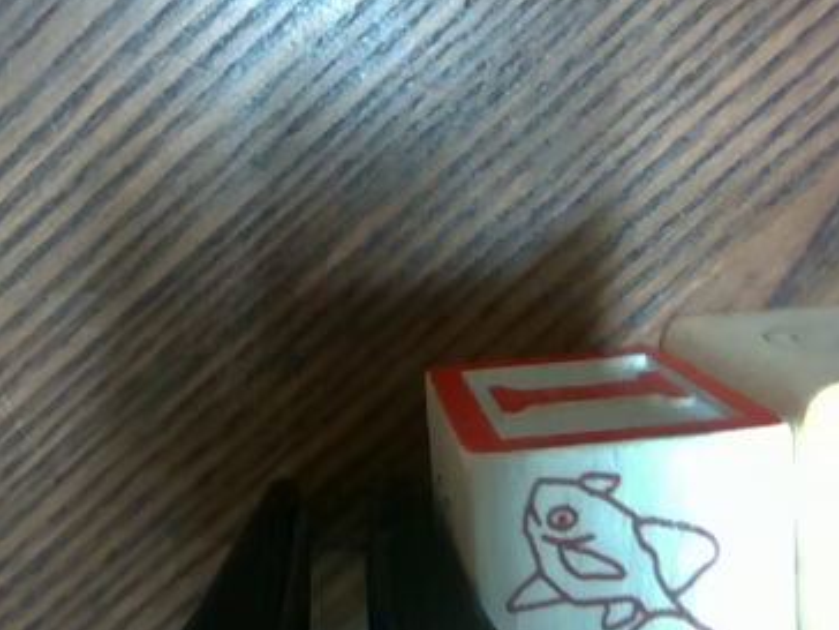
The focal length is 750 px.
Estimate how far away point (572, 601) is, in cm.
6.7
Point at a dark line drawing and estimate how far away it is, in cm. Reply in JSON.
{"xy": [586, 529], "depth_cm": 6.7}
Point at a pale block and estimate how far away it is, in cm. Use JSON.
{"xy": [611, 462], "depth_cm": 6.6}
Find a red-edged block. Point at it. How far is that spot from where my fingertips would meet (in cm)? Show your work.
Where the fingertips would meet: pixel (322, 518), depth ≈ 9.5 cm
Red-edged block: pixel (540, 402), depth ≈ 7.9 cm
Forward = object depth - fingertip depth = 7.9 - 9.5 = -1.6 cm
Right of the fingertips ≈ 2.3 cm
Down from the fingertips ≈ -1.8 cm
Distance = sqrt(forward^2 + right^2 + down^2) = sqrt((-1.6)^2 + 2.3^2 + (-1.8)^2) = 3.3 cm
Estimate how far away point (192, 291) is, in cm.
9.5
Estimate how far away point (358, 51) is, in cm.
9.2
